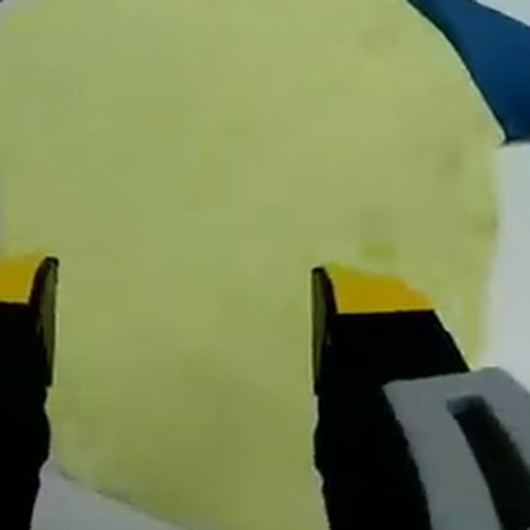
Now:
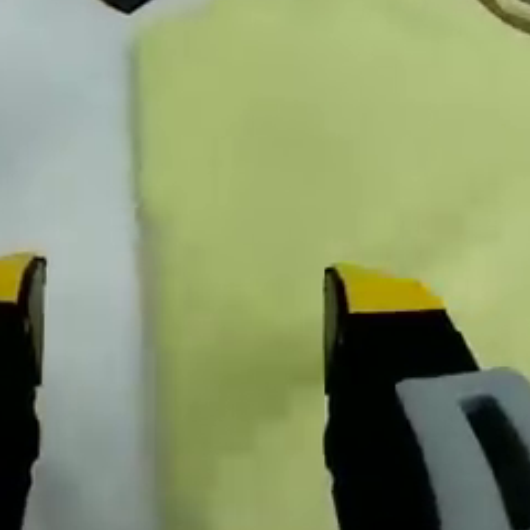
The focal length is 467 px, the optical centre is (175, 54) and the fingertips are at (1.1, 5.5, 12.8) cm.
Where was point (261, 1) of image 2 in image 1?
out of view
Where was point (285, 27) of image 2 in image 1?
[85, 15]
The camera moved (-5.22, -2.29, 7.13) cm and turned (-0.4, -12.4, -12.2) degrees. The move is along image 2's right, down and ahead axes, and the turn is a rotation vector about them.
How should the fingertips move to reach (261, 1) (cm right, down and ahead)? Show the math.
Same point in image 1: out of view, so can't triangulate
Depth by eye ~ 29.2 cm
Right of the camera = (x - centre x) * depth / focal length = (261 - 175) * 29.2 / 467 = 5.4 cm
Down from the camera = (y - centre y) * depth / focal length = (1 - 54) * 29.2 / 467 = -3.3 cm
From the fingertips = (right, down, depth) - fingertips = (5.4, -3.3, 29.2) - (1.1, 5.5, 12.8) = (4.3, -8.8, 16.4) cm
Between the fingers? no
